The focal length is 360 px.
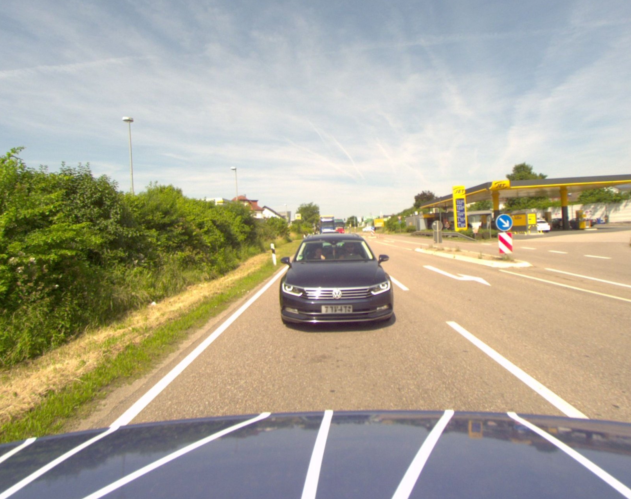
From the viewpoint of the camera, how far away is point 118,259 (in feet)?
34.6

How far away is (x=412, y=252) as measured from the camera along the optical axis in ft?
71.1

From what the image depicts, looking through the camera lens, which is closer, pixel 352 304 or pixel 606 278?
pixel 352 304

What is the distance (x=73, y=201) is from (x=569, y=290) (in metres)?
13.2

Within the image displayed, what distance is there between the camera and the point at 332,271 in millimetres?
6318

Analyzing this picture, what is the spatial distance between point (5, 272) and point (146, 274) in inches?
178

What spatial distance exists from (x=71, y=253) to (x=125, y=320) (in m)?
2.01

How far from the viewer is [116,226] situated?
35.1ft

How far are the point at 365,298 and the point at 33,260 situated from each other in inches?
247

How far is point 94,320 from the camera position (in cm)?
785

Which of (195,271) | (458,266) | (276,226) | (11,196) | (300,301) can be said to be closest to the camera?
(300,301)

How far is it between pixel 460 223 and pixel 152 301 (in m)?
37.7

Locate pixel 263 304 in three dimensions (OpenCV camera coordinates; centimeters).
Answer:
(-119, 126, 837)

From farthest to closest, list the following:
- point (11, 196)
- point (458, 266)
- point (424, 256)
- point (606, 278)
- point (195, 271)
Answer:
1. point (424, 256)
2. point (195, 271)
3. point (458, 266)
4. point (606, 278)
5. point (11, 196)

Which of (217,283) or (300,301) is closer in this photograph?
(300,301)

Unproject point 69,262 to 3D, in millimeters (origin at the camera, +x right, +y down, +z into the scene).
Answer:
(-4781, 235, 7174)

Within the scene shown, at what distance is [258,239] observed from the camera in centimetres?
3034

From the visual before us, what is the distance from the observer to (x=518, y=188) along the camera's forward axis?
39.0 meters

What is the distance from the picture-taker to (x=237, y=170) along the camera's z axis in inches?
1588

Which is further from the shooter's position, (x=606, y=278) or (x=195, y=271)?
(x=195, y=271)

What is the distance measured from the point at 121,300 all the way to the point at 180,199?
32.1ft

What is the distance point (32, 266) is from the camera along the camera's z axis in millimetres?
6836

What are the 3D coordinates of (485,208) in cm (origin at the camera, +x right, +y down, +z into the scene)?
(3558, -875, 7293)
